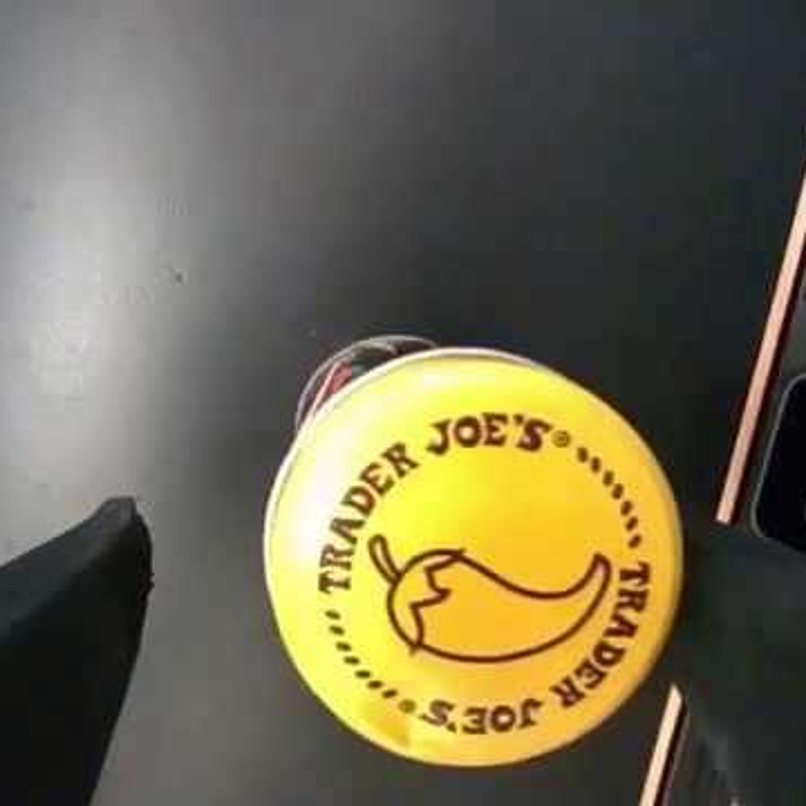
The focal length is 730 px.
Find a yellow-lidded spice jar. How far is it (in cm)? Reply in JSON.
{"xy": [471, 569], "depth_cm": 7.9}
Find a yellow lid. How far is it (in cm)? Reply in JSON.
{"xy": [670, 594], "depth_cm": 8.2}
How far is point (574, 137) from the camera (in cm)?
18.3
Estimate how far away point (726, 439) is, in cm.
19.4
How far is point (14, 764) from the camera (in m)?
0.067
